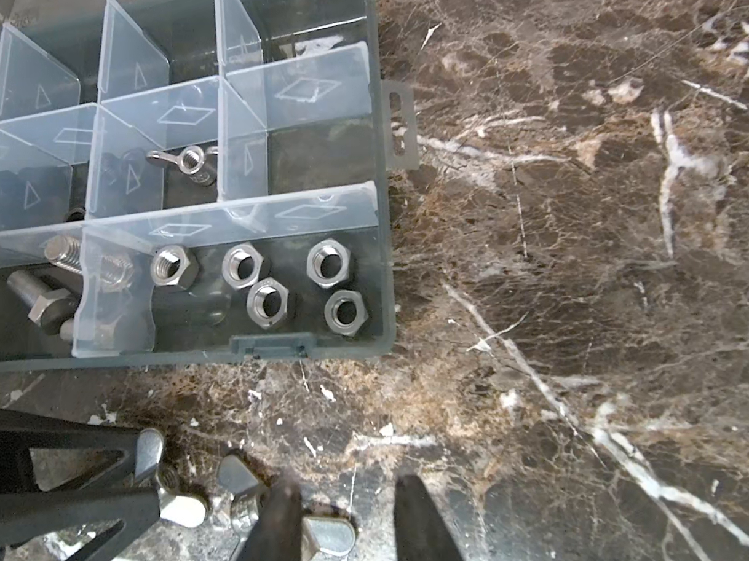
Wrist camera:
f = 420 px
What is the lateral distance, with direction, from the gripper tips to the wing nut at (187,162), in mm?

94 mm left to line up with the wing nut at (187,162).

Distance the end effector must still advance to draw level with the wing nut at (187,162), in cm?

The wing nut at (187,162) is 18.8 cm ahead.

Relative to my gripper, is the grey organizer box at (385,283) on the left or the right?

Right for the grey organizer box at (385,283).

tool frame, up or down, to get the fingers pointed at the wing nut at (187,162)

For pointing at the wing nut at (187,162), the required vertical shift in the gripper frame is up.

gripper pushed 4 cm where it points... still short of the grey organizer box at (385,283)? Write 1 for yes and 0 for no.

1

